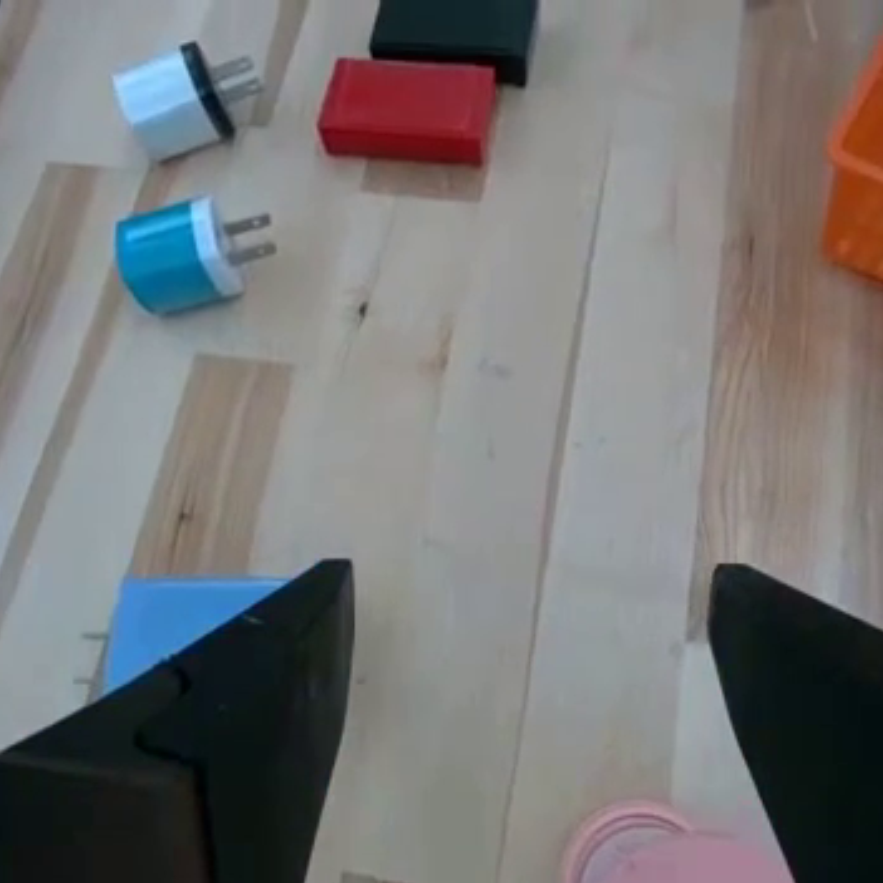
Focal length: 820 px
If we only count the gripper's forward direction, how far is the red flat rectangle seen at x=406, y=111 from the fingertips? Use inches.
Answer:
9.0
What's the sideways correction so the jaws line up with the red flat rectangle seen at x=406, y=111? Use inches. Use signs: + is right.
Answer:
-1.1
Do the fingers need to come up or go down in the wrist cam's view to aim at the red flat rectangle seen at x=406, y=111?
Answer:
up
